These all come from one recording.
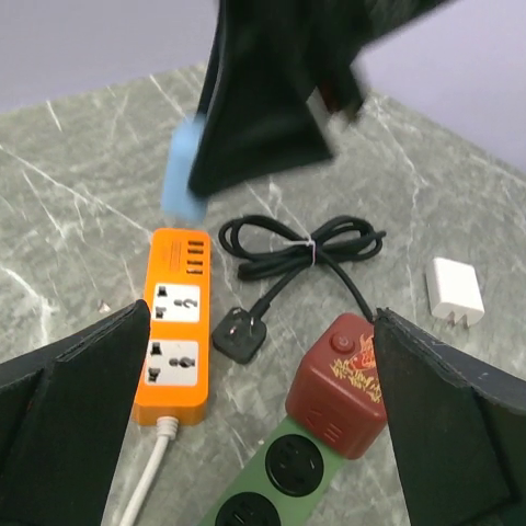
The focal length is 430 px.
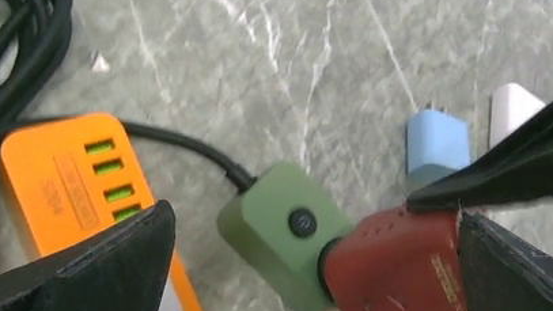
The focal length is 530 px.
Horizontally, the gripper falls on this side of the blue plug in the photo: left
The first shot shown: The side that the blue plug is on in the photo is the left.
